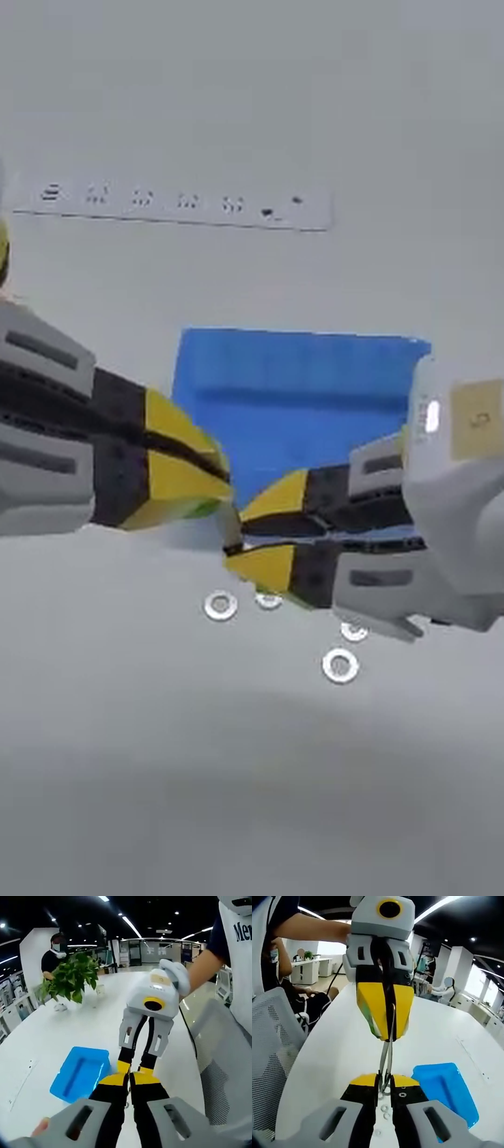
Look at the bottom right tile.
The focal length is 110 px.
Who's farther from the camera here, the washers at pixel 384,1108 or the spot at 413,1058?
The spot at 413,1058
Who's farther from the camera here, the spot at 322,1035 or the spot at 303,1079?
The spot at 322,1035
Who's farther from the camera here, the spot at 418,1095 or the spot at 302,1033?
The spot at 302,1033
Who's farther from the camera here, the spot at 460,1012 or the spot at 349,956?
The spot at 460,1012
